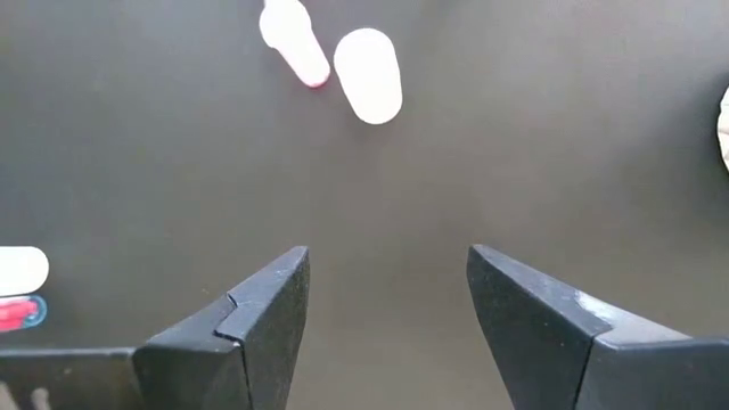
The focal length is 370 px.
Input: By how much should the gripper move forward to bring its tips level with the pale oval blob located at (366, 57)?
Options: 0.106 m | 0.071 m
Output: 0.106 m
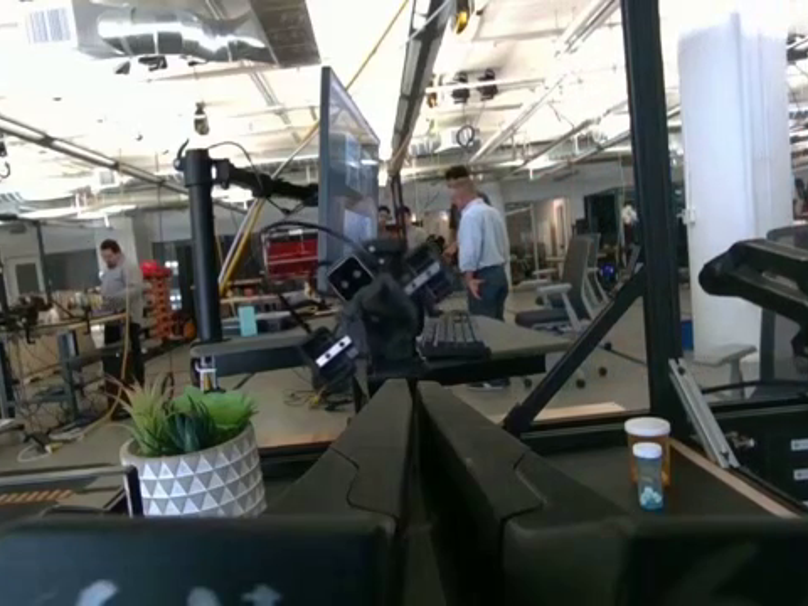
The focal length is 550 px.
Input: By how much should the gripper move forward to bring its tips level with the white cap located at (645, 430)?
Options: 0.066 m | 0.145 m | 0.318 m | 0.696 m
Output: 0.318 m
